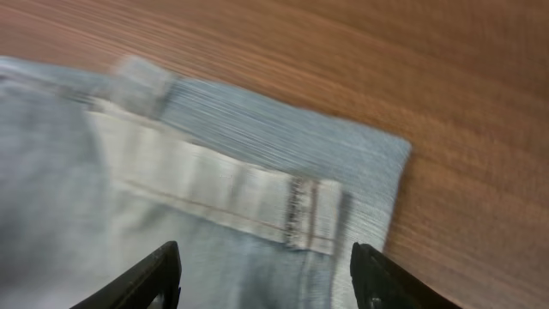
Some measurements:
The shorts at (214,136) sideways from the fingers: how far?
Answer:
left: 3.6 cm
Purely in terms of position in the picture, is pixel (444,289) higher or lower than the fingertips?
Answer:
lower
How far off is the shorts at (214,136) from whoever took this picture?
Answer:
17.6 cm
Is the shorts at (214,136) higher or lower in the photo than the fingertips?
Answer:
higher
